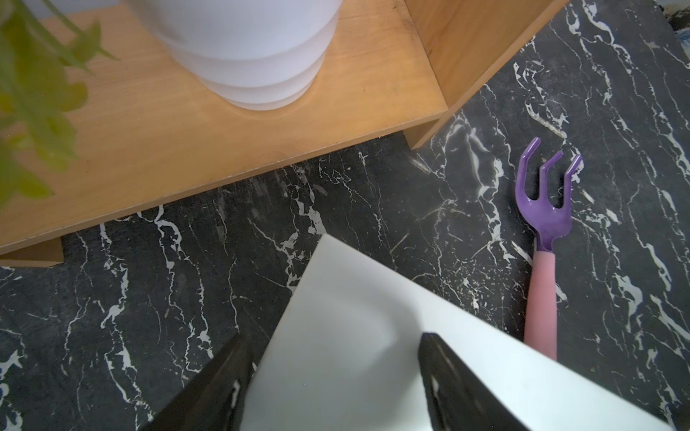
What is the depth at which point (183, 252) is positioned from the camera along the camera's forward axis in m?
0.220

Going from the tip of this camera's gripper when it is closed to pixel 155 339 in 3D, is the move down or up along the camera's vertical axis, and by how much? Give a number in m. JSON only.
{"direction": "down", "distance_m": 0.054}

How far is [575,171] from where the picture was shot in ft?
0.893

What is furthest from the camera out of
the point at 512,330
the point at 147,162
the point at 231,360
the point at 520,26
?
the point at 512,330

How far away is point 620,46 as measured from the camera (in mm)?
307

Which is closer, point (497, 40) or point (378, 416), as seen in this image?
point (378, 416)

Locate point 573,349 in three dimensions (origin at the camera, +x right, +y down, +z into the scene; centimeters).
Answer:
(24.0, 13.1, 24.4)

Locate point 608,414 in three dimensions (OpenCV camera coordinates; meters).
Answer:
(0.104, 0.073, 0.093)

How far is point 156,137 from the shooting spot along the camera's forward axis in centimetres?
15.8

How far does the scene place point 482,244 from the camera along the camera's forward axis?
0.819 ft

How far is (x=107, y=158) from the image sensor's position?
15.3 cm

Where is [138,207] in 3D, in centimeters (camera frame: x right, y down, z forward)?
(-12.7, -0.2, 15.4)

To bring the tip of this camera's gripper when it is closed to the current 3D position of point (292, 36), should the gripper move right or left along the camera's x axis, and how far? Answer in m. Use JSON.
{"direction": "left", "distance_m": 0.021}

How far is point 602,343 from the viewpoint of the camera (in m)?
0.248

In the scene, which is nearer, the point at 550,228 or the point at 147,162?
the point at 147,162

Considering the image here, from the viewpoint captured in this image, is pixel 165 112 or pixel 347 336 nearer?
pixel 347 336

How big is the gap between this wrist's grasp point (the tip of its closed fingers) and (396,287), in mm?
32

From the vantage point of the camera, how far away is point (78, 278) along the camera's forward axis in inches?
8.21

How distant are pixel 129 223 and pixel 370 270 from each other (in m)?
0.236

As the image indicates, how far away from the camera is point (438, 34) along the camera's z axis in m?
0.177

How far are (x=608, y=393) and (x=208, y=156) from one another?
226 mm

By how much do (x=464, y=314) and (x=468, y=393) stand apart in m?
0.032

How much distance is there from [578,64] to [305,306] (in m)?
0.422

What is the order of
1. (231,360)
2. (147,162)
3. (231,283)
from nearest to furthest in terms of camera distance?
(231,360), (147,162), (231,283)

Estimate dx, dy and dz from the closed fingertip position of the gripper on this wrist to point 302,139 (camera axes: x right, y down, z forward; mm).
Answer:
(-25, -97, 73)

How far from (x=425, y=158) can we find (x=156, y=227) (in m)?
0.270

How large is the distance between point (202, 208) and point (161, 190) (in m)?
0.074
